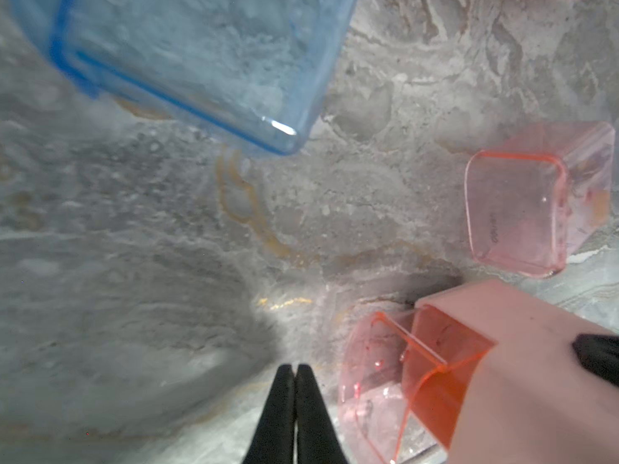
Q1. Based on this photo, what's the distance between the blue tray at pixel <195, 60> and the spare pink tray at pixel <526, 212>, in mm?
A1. about 135 mm

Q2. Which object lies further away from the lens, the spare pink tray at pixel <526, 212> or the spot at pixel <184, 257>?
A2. the spare pink tray at pixel <526, 212>

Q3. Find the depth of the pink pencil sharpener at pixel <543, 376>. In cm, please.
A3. about 9 cm

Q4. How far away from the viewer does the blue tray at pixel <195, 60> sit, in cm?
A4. about 7 cm

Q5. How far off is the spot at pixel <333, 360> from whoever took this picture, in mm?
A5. about 120 mm

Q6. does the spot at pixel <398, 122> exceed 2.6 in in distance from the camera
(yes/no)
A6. yes

